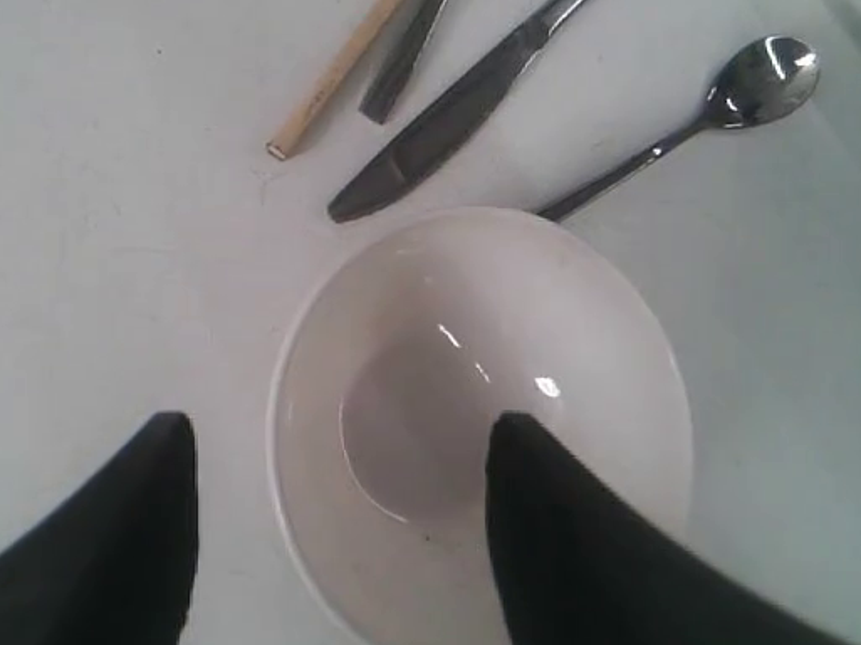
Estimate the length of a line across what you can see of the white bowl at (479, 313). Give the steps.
Physical size ≈ 11.4 cm
Edges: (301, 569), (639, 295)
Size in the image = √((639 - 301)² + (569 - 295)²) = 435 px
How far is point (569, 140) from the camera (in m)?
0.29
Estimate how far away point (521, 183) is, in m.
0.28
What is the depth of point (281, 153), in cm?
25.9
